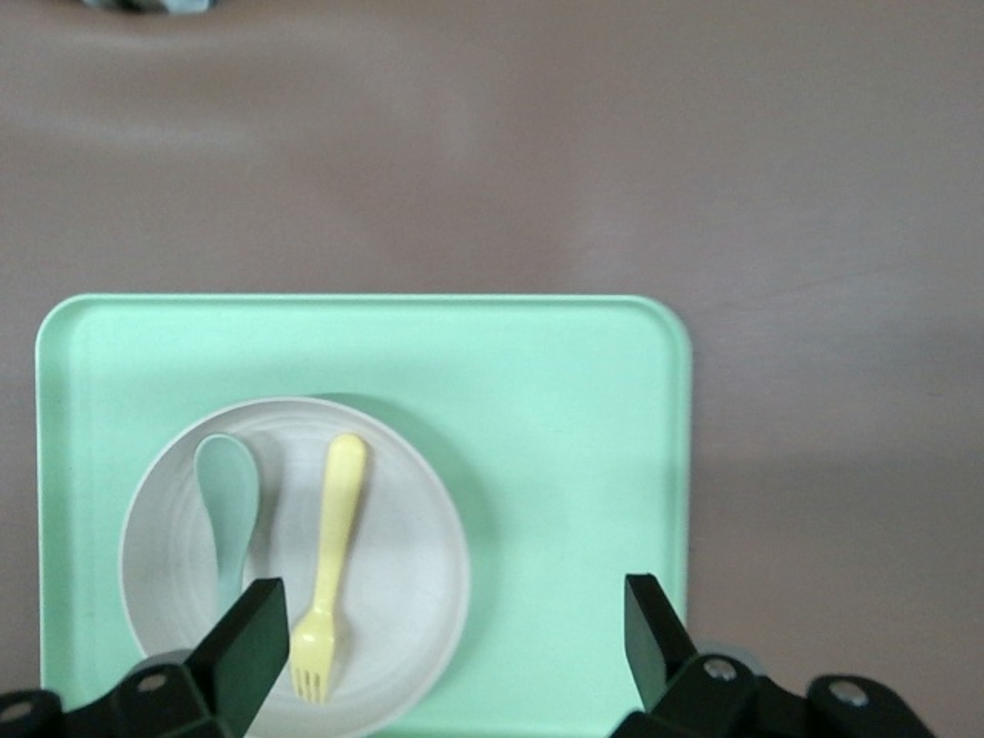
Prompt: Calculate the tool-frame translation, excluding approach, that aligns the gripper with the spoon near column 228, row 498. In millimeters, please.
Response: Left 141 mm, down 34 mm.

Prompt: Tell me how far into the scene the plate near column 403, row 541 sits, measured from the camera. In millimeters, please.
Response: Roughly 349 mm.

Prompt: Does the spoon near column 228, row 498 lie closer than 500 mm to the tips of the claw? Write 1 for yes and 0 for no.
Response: 1

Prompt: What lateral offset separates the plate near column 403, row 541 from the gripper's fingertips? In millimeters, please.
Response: Left 42 mm.

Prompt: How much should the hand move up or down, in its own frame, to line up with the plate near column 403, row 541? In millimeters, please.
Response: Down 61 mm.

